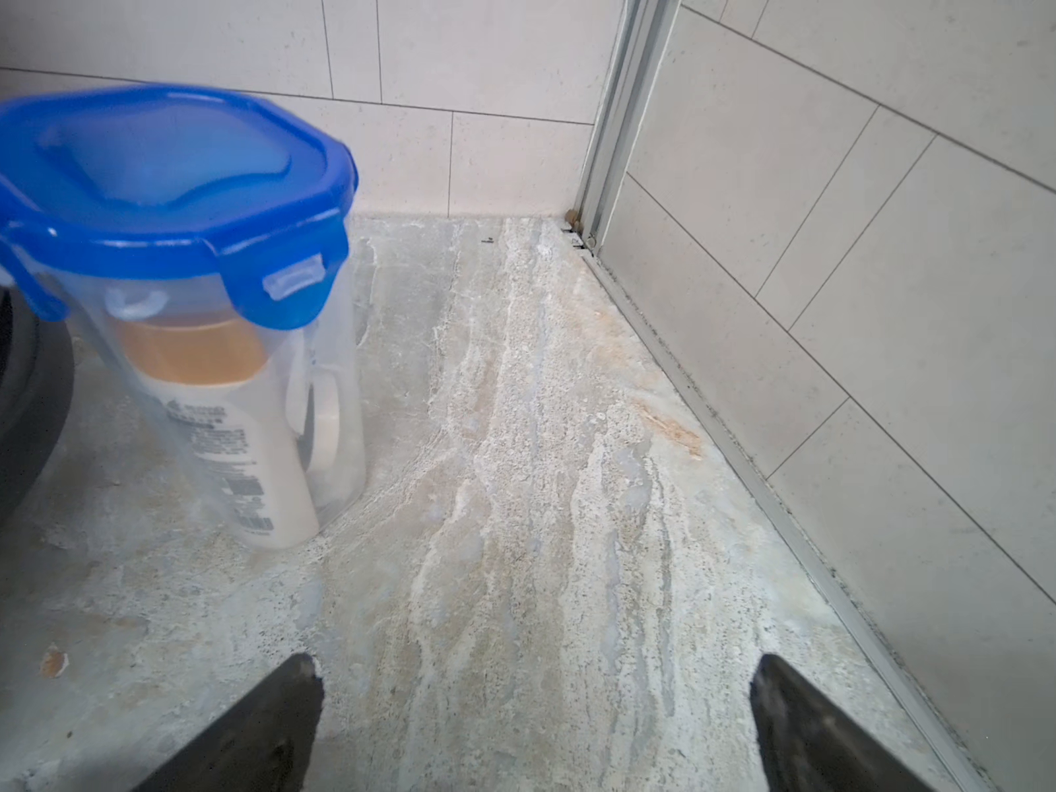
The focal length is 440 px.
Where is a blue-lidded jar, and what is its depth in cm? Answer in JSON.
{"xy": [188, 309], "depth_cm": 10.7}
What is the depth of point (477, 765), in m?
0.17
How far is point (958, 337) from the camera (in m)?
0.23
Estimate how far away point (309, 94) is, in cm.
34.7
